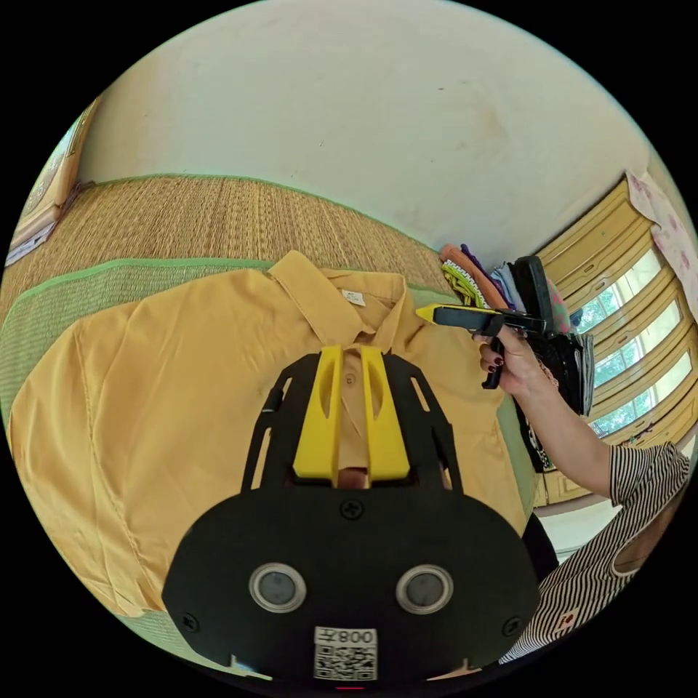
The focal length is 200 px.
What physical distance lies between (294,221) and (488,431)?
542 millimetres

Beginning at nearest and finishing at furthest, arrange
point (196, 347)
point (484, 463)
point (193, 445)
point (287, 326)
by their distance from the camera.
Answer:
point (193, 445), point (196, 347), point (287, 326), point (484, 463)

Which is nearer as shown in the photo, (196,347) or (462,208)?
(196,347)

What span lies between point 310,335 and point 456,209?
66.2 cm

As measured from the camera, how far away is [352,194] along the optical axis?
1.332 feet

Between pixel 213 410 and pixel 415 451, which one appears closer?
pixel 415 451

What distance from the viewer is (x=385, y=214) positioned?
0.487 metres

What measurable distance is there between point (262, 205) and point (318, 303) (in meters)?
0.239

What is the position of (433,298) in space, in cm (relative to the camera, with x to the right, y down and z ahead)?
(19.7, -14.1, 47.2)

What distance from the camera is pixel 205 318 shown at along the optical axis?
6.42 inches

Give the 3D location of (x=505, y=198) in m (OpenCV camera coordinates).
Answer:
(0.546, -0.562, 0.476)

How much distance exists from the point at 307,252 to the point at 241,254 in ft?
0.349

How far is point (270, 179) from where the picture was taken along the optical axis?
310 millimetres

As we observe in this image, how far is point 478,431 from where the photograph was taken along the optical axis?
326mm

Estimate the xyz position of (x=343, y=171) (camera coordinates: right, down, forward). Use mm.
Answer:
(-23, -408, 343)

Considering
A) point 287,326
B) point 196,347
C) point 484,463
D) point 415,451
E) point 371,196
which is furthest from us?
point 371,196

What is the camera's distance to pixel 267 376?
0.180 meters

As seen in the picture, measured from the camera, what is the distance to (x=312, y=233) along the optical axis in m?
0.315

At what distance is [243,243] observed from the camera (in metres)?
0.230

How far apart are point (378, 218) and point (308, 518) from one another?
0.624 meters

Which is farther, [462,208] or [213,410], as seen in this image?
[462,208]

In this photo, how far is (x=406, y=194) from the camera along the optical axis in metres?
0.438

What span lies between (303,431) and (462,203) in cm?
76.4
